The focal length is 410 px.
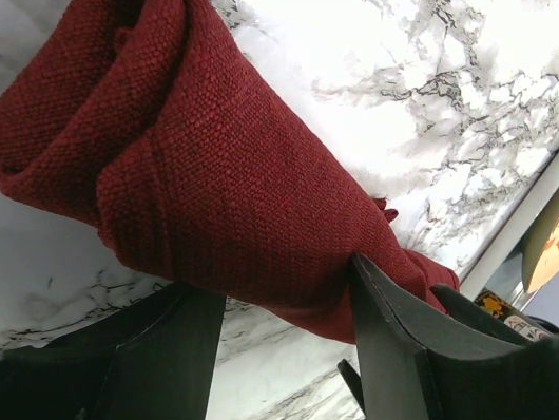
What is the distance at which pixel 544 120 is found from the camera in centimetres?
28.8

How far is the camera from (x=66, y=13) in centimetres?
7.6

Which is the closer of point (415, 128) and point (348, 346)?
point (415, 128)

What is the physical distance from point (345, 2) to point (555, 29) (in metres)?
0.171

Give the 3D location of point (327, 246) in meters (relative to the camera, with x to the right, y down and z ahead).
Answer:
(0.014, 0.011, 0.123)

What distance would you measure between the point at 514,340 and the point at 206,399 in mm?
116

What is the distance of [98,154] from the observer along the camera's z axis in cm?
7.6

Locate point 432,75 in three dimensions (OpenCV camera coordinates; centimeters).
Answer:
(6.6, -5.8, 17.4)

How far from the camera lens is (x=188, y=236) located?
8.8 cm

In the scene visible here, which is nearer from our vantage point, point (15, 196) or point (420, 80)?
point (15, 196)

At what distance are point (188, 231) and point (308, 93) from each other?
7.2cm

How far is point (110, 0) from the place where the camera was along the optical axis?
0.076m

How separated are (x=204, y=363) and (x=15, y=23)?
9.1 cm

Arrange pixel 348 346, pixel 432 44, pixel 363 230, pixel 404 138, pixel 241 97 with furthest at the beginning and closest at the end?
pixel 348 346
pixel 404 138
pixel 432 44
pixel 363 230
pixel 241 97

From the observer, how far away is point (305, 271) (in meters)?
0.119

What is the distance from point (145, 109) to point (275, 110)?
1.38 inches

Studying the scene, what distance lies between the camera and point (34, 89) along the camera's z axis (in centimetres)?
7.5

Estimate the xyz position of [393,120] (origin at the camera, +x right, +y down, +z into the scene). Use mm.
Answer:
(49, -38, 174)

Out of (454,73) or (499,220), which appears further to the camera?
(499,220)

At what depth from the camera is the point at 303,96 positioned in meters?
0.136

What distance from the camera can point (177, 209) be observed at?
0.275ft

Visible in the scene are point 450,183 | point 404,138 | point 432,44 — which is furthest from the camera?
point 450,183

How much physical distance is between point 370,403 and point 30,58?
110 millimetres
